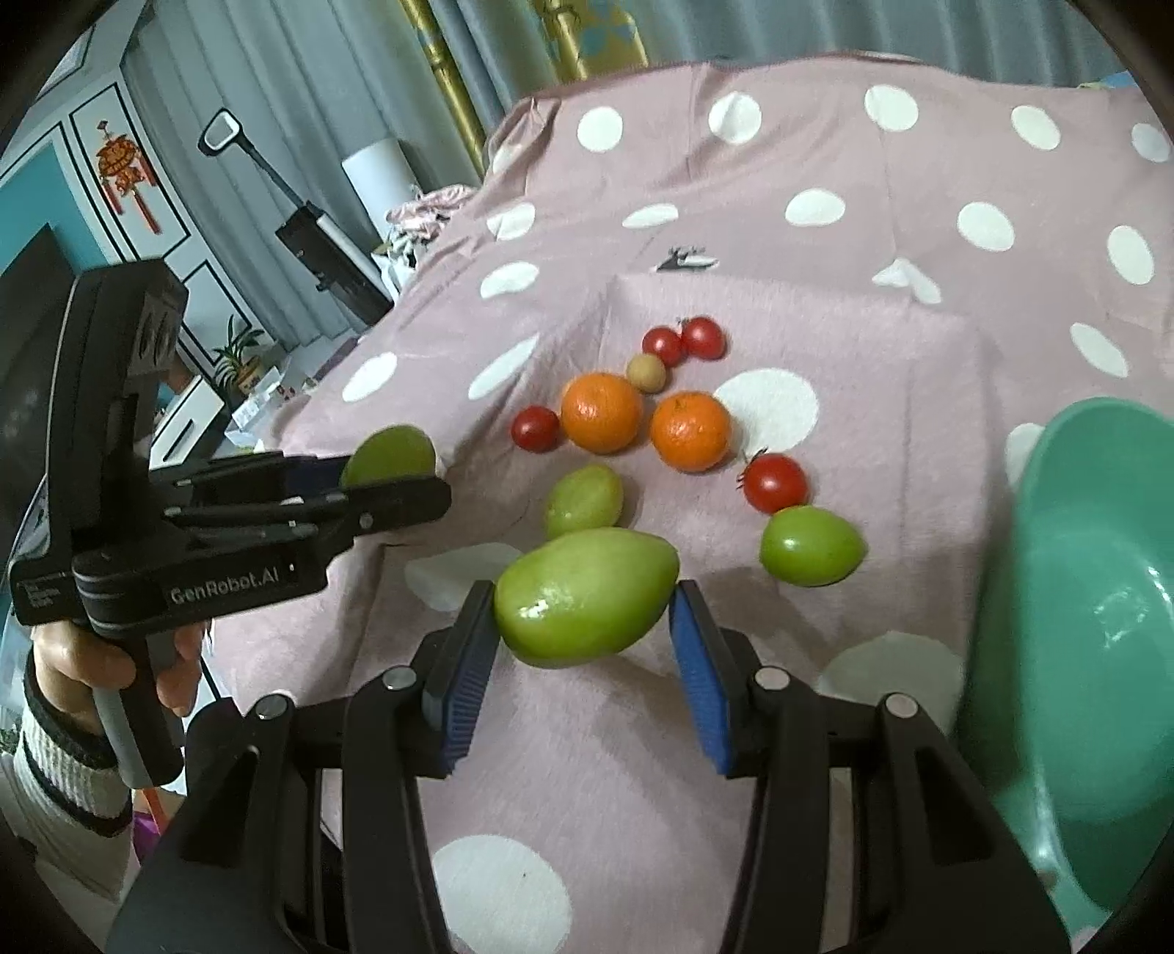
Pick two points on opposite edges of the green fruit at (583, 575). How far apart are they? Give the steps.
Real size ≈ 3.1 cm
Edge pixels: (571, 533), (606, 654)
Size in pixels = √((606 - 571)² + (654 - 533)²) = 126 px
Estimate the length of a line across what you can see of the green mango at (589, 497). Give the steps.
Real size ≈ 3.6 cm
Edge pixels: (547, 507), (622, 490)
Size in pixels = √((622 - 547)² + (507 - 490)²) = 77 px
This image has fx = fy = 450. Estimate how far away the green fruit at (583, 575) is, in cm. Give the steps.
Depth = focal length × real size / size in pixels = 450 × 3.1 / 126 = 11.1 cm
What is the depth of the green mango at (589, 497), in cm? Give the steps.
Depth = focal length × real size / size in pixels = 450 × 3.6 / 77 = 21.0 cm
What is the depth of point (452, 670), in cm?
7.8
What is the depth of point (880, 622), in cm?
13.8
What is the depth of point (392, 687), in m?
0.072
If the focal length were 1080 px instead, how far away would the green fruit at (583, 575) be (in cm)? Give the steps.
Depth = focal length × real size / size in pixels = 1080 × 3.1 / 126 = 26.6 cm
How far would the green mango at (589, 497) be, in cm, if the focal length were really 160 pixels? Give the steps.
Depth = focal length × real size / size in pixels = 160 × 3.6 / 77 = 7.5 cm
